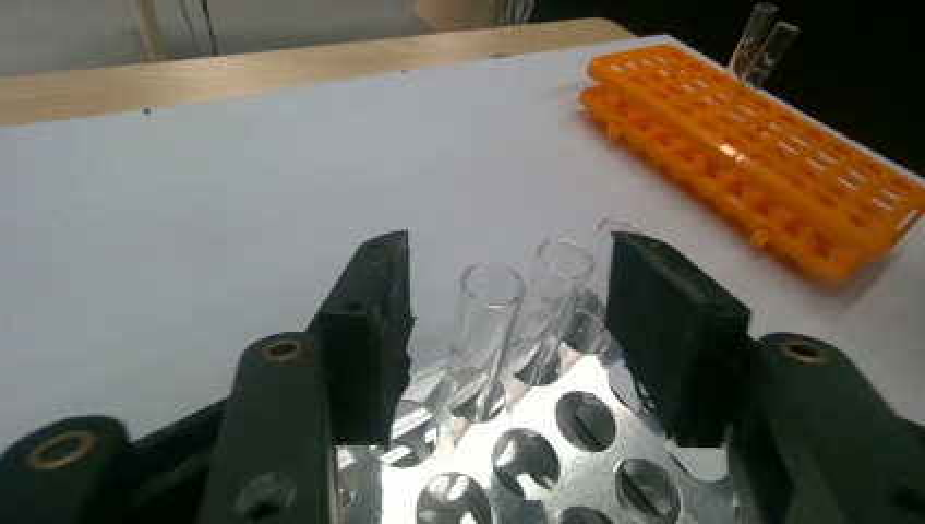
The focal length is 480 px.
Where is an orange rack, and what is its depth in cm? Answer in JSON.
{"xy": [821, 204], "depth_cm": 29.7}
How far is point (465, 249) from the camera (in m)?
0.281
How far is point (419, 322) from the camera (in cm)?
24.0
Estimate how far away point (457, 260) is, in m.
0.273
